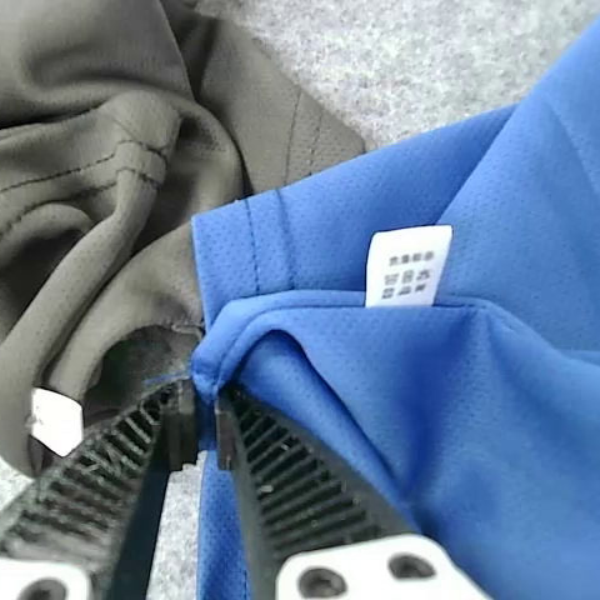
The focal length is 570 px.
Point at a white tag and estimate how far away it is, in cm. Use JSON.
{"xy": [409, 264], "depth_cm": 9.5}
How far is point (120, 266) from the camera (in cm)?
11.7
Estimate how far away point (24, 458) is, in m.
0.13
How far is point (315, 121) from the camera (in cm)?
12.9
